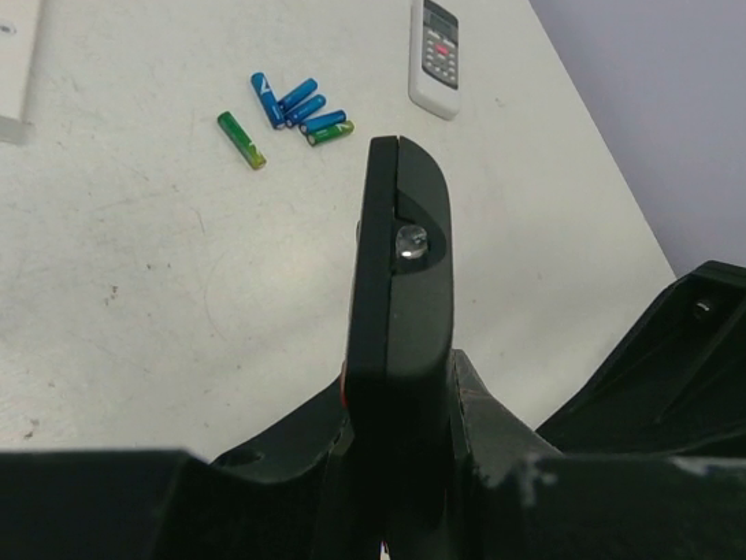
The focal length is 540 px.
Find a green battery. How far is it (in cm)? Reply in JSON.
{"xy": [226, 121], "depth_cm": 37.1}
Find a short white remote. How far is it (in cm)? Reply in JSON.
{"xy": [433, 73], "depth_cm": 51.4}
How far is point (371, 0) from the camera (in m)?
0.516
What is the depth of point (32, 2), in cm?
29.8
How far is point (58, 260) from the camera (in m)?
0.290
